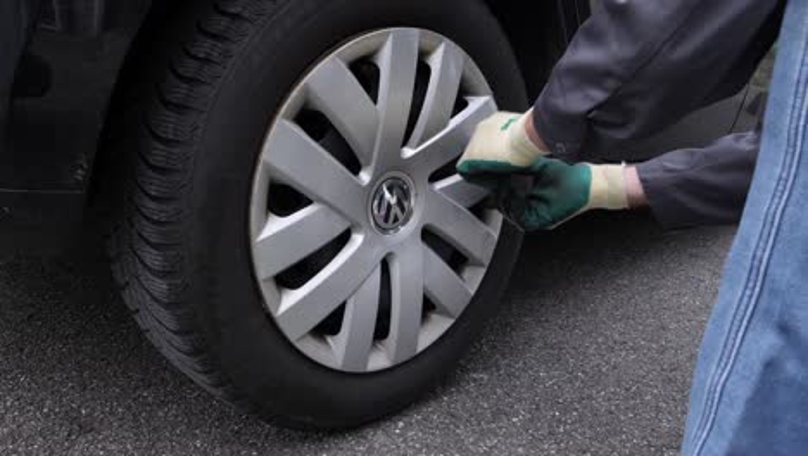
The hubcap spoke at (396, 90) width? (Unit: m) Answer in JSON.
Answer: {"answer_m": 0.04}
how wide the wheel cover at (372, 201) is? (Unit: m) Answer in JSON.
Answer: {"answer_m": 0.41}
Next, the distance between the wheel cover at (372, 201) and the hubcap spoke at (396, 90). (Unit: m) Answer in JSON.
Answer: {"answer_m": 0.13}
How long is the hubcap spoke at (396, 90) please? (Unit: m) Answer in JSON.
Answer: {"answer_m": 0.16}
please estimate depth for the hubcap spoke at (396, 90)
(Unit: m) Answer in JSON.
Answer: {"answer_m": 1.60}
